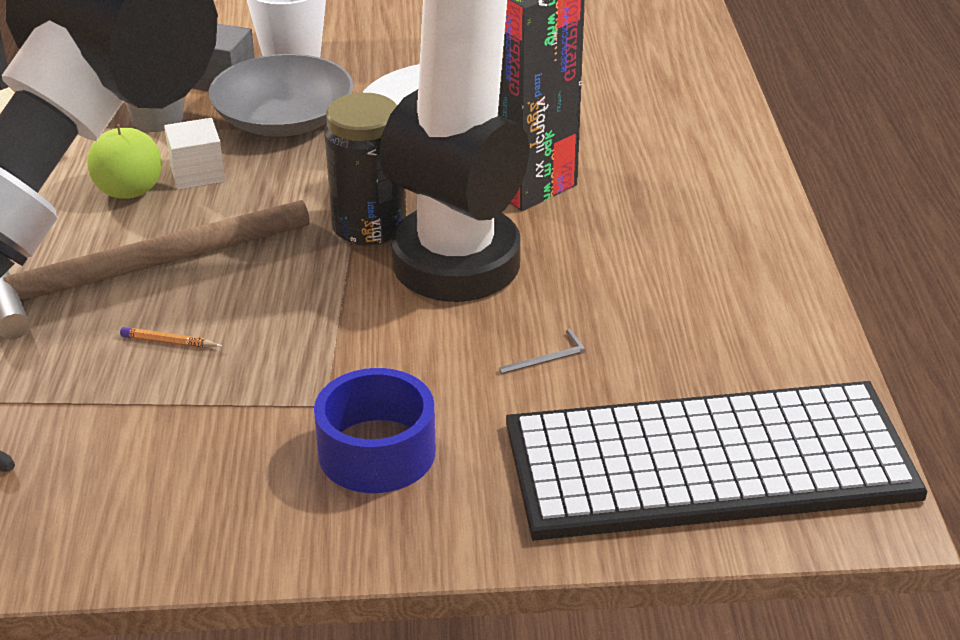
Is the point at x=497, y=170 more than 1.9 metres from where the picture was taken?
A. No
B. Yes
A
quick check: the keyboard at x=708, y=460 or the point at x=556, y=118 closer to cam?
A. the keyboard at x=708, y=460
B. the point at x=556, y=118
A
which is deeper the hex key at x=547, y=357 or the point at x=364, y=23
A. the hex key at x=547, y=357
B. the point at x=364, y=23
B
Which is farther from the spot the photo was taken from, the point at x=113, y=159 or the point at x=793, y=421?
A. the point at x=793, y=421
B. the point at x=113, y=159
B
Say the depth of the pencil at x=167, y=338.
A. 1.31 metres
B. 0.61 metres
A
Next, the distance between the hex key at x=547, y=357 and the keyboard at x=708, y=460.
A. 0.11 metres
B. 0.18 metres
B
